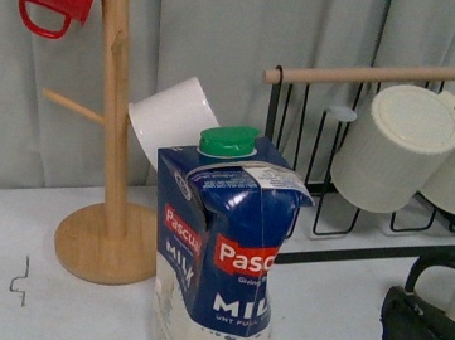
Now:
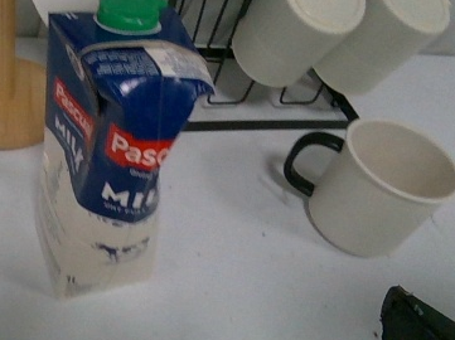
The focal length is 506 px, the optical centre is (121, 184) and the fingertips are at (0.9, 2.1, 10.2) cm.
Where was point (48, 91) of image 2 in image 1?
[159, 219]
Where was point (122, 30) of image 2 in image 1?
[222, 156]
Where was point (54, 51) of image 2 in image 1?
[164, 181]
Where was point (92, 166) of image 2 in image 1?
[202, 279]
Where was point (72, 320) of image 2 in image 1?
out of view
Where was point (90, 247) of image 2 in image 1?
out of view
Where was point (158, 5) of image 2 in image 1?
[253, 134]
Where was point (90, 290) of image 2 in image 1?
out of view
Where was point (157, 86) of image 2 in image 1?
[257, 197]
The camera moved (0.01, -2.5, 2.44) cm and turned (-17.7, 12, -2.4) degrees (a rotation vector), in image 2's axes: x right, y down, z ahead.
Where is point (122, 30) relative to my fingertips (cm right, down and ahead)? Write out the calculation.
Same point in image 1: (222, 156)
Lens distortion: small
Without the rotation = (222, 156) rotated by (17.7, -12, 2.4) degrees = (122, -5)
Disparity in y = -5 - 30 = -35 px
Pixels from centre = -5 - 184 = -189 px
Depth = (focal length * move down - pixels from centre * move ahead) / disparity = (506 * (-2.5) - (-189) * 2.44) / (-35) = (-1265 - (-461.16)) / (-35) = -803.84 / (-35) = 23.0 cm
Right of the camera = (x - centre x) * depth / focal length = (122 - 121) * 23.0 / 506 = 0.0 cm
Down from the camera = (y - centre y) * depth / focal length = (30 - 184) * 23.0 / 506 = -7.0 cm
Offset = (right, down, depth) - fingertips = (0.0, -7.0, 23.0) - (0.9, 2.1, 10.2) = (-0.9, -9.1, 12.8) cm
Is that point where the fingertips would close? no
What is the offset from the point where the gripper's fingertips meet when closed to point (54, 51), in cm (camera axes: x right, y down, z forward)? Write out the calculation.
Same point in image 1: (164, 181)
Lens distortion: small
Without the rotation = (164, 181) rotated by (17.7, -12, 2.4) degrees = (60, 18)
Disparity in y = 18 - 51 = -33 px
Pixels from centre = 18 - 184 = -166 px
Depth = (focal length * move down - pixels from centre * move ahead) / disparity = (506 * (-2.5) - (-166) * 2.44) / (-33) = (-1265 - (-405.04)) / (-33) = -859.96 / (-33) = 26.1 cm
Right of the camera = (x - centre x) * depth / focal length = (54 - 121) * 26.1 / 506 = -3.5 cm
Down from the camera = (y - centre y) * depth / focal length = (51 - 184) * 26.1 / 506 = -6.9 cm
Offset = (right, down, depth) - fingertips = (-3.5, -6.9, 26.1) - (0.9, 2.1, 10.2) = (-4.4, -9.0, 15.9) cm
Is that point where the fingertips would close? no
